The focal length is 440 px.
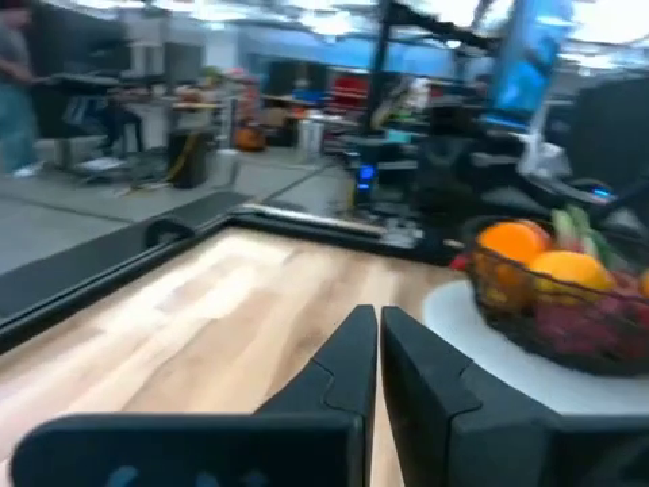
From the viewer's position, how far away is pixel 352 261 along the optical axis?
1.920 ft

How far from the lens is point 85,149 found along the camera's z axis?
378.6cm

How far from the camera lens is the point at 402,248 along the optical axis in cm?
61.1

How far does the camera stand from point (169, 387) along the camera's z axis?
1.110 feet

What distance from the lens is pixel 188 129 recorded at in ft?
11.929

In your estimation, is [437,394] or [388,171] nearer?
[437,394]

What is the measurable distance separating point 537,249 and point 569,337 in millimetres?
100

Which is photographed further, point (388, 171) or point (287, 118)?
point (287, 118)

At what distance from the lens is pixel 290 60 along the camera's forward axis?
450.5 centimetres

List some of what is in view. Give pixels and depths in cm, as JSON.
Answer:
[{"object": "basket", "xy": [579, 318], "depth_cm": 38.0}]

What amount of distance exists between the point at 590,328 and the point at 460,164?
0.860 ft

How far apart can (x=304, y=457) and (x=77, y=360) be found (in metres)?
0.391

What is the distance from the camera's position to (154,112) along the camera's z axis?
3.794m

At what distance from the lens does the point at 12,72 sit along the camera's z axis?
3.291 m

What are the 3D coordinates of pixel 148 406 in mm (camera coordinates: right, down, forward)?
(-128, 118, 320)

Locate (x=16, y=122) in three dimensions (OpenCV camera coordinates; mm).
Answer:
(-2351, -925, 3406)

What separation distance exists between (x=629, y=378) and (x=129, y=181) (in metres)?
3.851

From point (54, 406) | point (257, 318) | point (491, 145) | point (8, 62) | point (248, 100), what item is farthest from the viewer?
point (248, 100)
